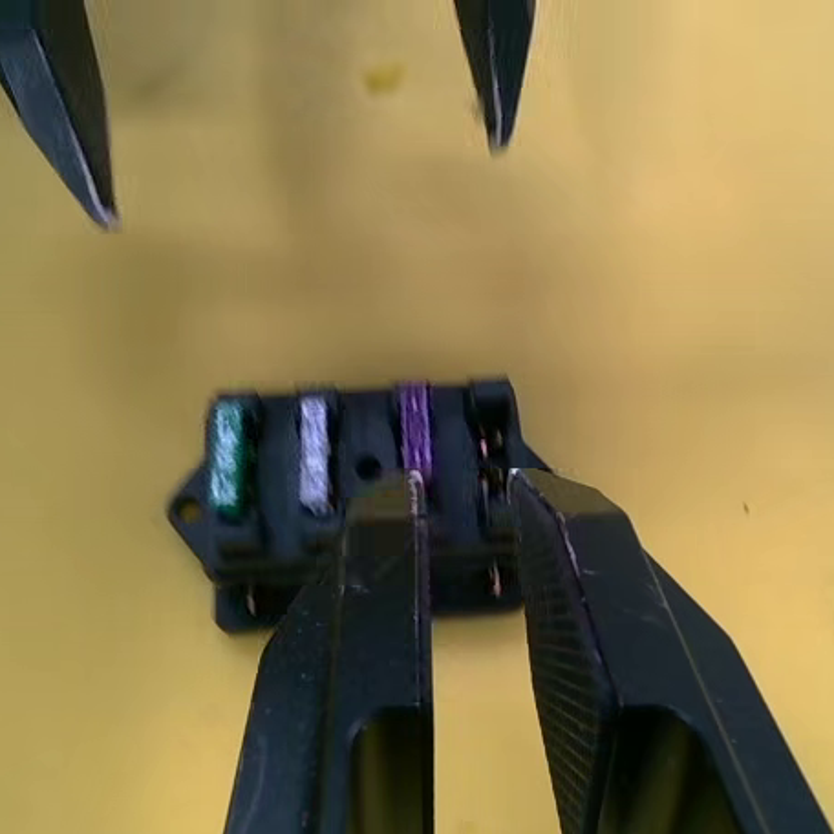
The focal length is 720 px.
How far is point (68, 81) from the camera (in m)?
0.113
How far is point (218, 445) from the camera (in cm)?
13.9
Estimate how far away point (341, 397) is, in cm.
14.6
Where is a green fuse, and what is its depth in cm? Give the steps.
Position in the image: (227, 430)
Opposite edges: (229, 401), (229, 518)
Apparent size = 518 - 401 = 117 px
Real size ~ 2.4 cm
Depth = focal length * real size / apparent size = 720 * 2.4 / 117 = 14.8 cm
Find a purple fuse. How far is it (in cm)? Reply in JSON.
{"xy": [414, 394], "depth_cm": 14.3}
